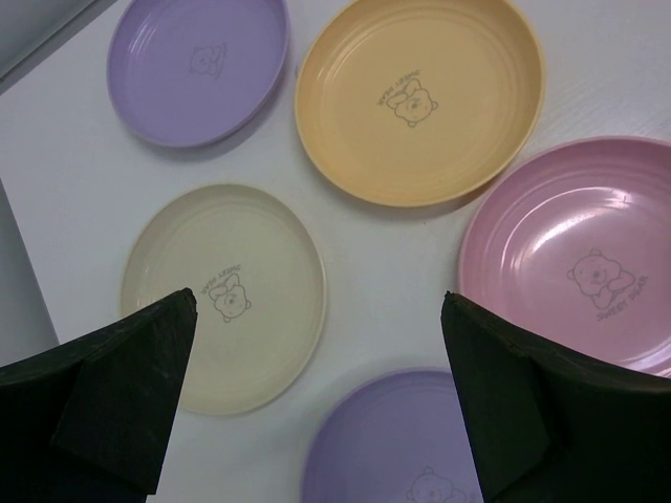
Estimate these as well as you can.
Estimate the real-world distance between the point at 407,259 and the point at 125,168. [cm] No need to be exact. 31 cm
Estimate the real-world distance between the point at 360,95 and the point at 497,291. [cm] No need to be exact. 20 cm
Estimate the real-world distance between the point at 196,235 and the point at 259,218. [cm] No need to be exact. 6 cm
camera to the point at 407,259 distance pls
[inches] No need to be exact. 13 in
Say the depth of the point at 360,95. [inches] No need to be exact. 14 in
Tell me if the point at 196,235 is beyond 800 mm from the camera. no
